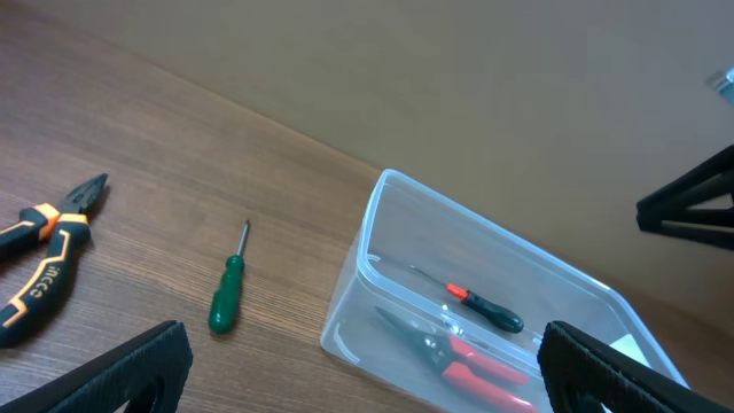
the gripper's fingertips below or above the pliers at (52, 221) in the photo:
Below.
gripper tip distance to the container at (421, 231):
326 mm.
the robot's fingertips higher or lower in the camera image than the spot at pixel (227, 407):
Higher.
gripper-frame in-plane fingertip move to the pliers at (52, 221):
Left by 220 mm and down by 50 mm.
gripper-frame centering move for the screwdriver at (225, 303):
Left by 104 mm and down by 109 mm.
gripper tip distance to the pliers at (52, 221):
274 mm.
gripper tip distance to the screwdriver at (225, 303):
207 mm.
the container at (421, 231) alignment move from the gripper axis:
Right by 58 mm and down by 134 mm.
